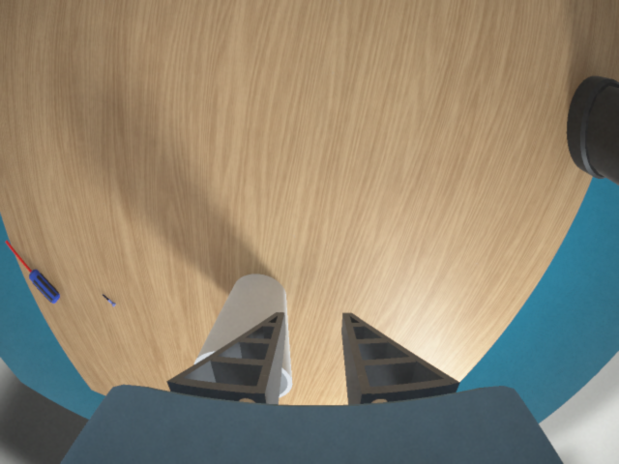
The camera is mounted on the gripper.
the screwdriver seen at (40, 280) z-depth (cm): 23.9
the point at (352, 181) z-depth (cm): 19.2
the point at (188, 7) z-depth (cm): 13.1
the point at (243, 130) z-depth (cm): 17.5
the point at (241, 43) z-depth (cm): 14.6
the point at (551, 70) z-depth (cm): 13.8
